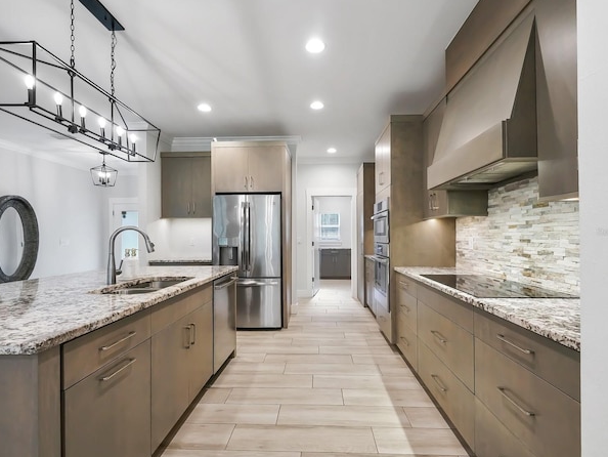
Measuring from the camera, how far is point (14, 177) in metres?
5.39

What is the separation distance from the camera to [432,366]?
90.7 inches

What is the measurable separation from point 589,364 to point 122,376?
1509mm

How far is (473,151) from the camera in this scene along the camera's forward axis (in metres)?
1.83

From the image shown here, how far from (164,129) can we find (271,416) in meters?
4.09

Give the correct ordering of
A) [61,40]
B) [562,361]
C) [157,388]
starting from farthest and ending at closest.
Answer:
[61,40]
[157,388]
[562,361]

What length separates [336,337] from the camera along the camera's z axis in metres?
3.88

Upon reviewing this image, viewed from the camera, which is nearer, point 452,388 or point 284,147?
point 452,388

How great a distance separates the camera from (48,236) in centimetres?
600

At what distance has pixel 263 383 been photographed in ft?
8.76

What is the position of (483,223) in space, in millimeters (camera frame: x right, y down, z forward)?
(1510, -38, 2766)

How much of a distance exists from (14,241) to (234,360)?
183 inches

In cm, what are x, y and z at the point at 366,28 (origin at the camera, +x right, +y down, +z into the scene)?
(46, -144, 240)

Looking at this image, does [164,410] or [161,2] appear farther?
[161,2]

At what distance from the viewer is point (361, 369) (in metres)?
2.94

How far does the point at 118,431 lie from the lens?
4.31ft

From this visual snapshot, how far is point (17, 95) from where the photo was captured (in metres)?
3.69

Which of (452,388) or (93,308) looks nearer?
(93,308)

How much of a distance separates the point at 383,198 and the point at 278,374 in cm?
220

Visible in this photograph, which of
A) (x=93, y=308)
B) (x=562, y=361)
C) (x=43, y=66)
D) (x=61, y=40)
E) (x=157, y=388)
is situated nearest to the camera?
(x=562, y=361)

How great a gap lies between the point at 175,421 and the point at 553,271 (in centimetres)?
231

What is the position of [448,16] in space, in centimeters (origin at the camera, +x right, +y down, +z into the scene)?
(99, -144, 226)

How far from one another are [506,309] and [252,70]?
108 inches
